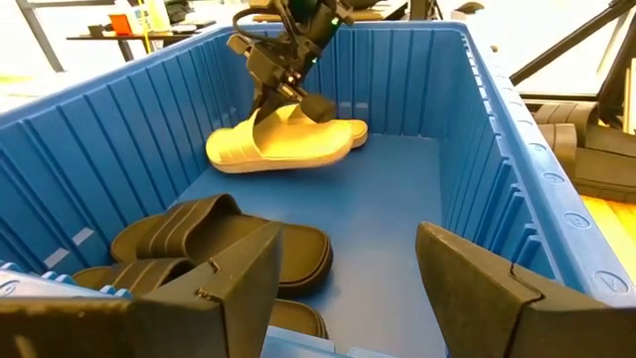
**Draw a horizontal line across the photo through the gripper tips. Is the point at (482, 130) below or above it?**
above

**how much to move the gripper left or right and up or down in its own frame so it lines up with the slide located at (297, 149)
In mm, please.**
left: 44 mm, down: 55 mm

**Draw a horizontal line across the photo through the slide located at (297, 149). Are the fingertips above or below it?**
below

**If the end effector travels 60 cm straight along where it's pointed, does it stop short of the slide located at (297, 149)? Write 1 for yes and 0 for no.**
0

